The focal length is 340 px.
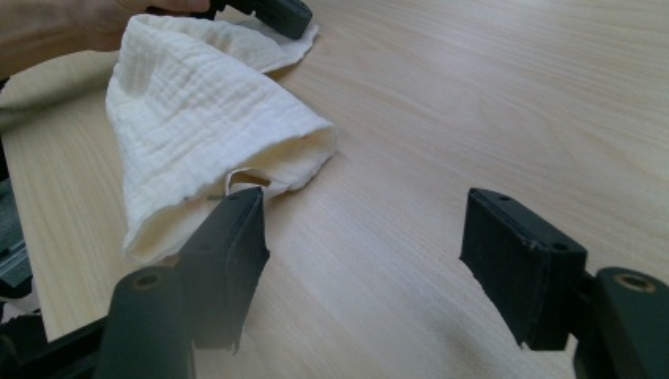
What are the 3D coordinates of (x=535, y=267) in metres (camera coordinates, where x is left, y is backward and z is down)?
(-0.041, -0.069, 0.016)

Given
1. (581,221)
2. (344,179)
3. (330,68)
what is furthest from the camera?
(330,68)

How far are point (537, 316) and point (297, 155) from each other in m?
0.139

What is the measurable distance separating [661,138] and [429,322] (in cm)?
14.1

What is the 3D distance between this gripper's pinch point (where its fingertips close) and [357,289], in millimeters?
51

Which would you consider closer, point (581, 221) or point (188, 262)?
point (188, 262)

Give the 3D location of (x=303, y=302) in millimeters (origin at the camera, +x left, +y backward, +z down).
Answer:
(13, -149, 49)

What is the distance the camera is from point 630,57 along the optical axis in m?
0.194

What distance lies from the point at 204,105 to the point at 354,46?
0.129 metres

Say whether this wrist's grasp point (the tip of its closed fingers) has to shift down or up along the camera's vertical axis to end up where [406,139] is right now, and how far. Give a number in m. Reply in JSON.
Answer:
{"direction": "up", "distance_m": 0.034}

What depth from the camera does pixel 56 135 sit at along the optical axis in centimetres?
28.0

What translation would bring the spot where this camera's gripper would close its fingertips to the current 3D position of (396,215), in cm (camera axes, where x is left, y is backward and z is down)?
(-2.1, -5.3, 0.6)

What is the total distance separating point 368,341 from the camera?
134 millimetres

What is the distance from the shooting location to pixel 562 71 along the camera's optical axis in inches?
7.84

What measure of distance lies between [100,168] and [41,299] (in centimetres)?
9.4

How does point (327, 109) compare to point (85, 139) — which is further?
point (85, 139)

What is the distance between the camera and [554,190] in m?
0.156

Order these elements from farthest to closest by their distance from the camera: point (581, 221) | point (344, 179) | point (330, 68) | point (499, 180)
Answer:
point (330, 68) > point (344, 179) > point (499, 180) > point (581, 221)

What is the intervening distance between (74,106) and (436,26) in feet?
1.028

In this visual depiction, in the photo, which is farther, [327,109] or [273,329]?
[327,109]

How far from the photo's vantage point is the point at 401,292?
143 mm

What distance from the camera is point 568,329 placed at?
70 mm

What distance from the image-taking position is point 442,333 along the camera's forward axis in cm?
13.0

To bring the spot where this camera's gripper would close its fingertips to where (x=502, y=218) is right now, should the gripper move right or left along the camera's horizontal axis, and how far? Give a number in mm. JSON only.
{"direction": "right", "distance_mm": 31}

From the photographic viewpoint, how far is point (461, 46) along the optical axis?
0.234 m

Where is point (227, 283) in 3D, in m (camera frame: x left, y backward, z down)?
(0.021, -0.069, 0.019)

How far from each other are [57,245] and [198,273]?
0.637 feet
